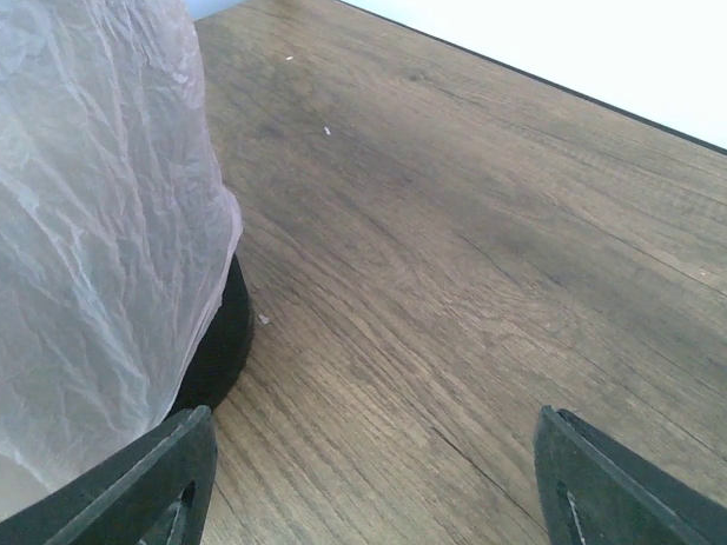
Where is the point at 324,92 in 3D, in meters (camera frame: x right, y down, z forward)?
(-0.047, -0.219, 0.558)

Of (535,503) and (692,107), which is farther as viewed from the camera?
(692,107)

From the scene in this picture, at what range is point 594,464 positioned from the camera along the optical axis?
74 mm

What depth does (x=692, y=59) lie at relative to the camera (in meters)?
0.447

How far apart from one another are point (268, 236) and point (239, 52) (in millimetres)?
365

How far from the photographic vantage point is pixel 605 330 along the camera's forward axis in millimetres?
332

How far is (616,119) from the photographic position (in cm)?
48.6

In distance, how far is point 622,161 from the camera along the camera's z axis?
17.49 inches

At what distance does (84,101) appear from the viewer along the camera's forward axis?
148 millimetres

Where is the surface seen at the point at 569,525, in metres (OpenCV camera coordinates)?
(0.039, 0.047, 0.085)

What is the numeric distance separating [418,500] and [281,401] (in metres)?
0.110

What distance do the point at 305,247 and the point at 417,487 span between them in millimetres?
214

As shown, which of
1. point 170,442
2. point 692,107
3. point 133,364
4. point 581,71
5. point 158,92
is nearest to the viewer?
point 170,442

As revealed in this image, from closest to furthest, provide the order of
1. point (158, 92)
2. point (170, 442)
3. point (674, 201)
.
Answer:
point (170, 442) → point (158, 92) → point (674, 201)

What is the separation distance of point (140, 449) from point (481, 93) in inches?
21.51

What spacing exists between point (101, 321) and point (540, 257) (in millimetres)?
320

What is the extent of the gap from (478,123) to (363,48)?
0.226 meters

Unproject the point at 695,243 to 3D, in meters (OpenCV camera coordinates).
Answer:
(0.276, -0.024, 0.376)

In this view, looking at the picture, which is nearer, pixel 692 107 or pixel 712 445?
pixel 712 445

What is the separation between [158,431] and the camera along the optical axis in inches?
3.23

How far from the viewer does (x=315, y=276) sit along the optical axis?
0.382 meters

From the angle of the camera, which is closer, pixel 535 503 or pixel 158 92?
pixel 158 92

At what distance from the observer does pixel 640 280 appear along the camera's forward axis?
1.169 feet
